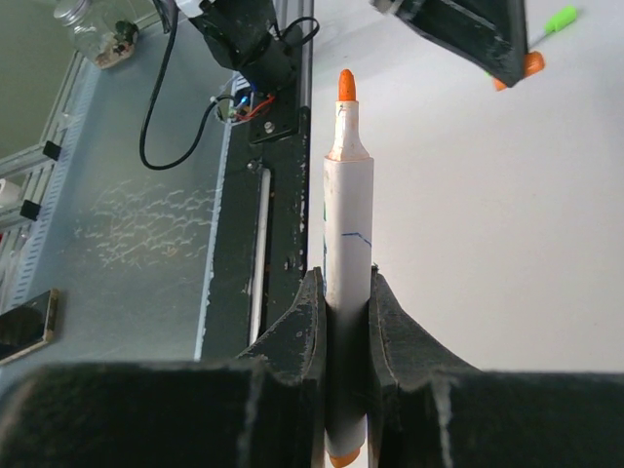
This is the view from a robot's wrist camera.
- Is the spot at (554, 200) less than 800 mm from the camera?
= Yes
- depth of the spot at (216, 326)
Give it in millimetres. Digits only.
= 463
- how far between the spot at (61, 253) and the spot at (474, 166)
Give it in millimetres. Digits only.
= 599
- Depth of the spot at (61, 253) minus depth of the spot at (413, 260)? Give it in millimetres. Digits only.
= 272
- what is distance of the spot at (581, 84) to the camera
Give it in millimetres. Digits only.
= 378
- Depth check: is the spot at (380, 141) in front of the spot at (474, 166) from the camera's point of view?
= No
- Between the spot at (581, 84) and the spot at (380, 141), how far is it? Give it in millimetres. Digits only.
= 206
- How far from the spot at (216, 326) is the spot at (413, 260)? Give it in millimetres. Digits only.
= 223
